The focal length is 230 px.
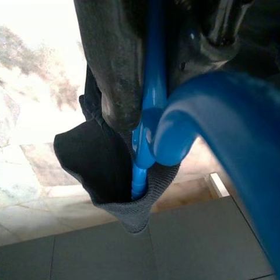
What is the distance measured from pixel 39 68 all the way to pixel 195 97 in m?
0.801

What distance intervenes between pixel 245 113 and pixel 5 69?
33.63 inches

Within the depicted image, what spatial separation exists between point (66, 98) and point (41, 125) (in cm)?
15.5

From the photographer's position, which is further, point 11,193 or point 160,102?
point 11,193

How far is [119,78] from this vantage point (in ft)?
0.211

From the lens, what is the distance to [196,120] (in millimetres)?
63

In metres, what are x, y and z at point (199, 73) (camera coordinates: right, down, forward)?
(0.018, -0.020, 0.070)

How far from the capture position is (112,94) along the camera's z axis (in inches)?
2.69

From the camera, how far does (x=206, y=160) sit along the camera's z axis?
1.177 meters

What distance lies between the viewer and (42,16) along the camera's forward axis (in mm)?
664

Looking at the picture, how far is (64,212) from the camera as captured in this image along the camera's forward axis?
122.4 centimetres

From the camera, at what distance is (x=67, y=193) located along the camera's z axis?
1141 mm

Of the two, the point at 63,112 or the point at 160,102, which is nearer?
the point at 160,102

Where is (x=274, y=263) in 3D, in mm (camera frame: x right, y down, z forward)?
(31, 29, 52)

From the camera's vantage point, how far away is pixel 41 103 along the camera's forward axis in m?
0.831

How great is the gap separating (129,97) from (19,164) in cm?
105.3

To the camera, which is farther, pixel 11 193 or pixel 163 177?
pixel 11 193

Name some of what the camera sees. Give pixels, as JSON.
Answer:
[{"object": "blue hanger", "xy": [152, 87]}]
